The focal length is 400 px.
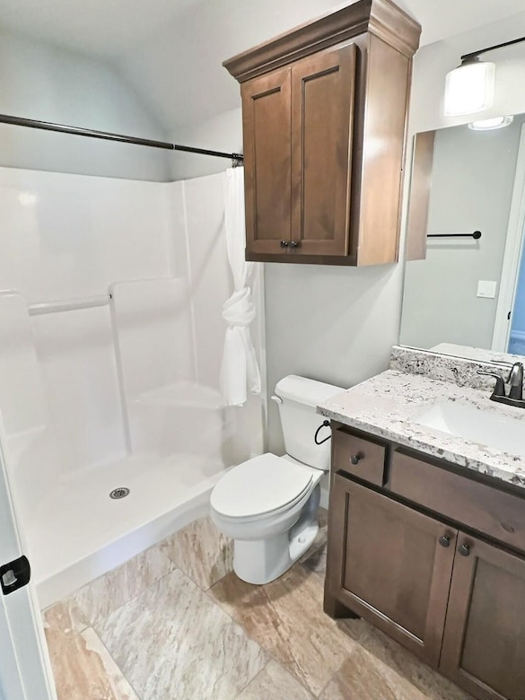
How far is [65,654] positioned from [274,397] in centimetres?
135

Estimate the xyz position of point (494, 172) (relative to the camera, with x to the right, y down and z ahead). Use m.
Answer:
(0.82, -0.62, 1.37)

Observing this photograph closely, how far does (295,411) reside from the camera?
194 centimetres

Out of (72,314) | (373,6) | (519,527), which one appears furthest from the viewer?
(72,314)

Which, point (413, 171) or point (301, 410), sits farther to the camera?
point (301, 410)

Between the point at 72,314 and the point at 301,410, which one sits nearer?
the point at 301,410

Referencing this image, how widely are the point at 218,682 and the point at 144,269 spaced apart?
221 cm

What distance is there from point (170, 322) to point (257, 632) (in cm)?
190

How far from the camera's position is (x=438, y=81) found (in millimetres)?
1413

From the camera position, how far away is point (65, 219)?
7.36ft

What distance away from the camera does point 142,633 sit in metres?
1.55

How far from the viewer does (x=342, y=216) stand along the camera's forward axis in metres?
1.42

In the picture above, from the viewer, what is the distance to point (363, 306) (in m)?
1.80

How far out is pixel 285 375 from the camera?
7.37ft

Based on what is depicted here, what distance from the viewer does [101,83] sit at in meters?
2.28

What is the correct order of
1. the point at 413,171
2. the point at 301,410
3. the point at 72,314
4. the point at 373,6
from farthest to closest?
1. the point at 72,314
2. the point at 301,410
3. the point at 413,171
4. the point at 373,6

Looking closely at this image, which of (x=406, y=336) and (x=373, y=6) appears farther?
(x=406, y=336)

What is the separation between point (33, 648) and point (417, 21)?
2034 mm

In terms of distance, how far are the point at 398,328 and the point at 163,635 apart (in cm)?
155

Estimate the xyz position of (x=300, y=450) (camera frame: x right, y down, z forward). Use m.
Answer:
(0.19, 0.50, 1.96)

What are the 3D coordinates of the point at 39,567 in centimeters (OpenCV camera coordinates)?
(-97, 94, 173)

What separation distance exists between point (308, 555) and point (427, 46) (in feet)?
7.17

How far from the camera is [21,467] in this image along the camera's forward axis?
2063 mm
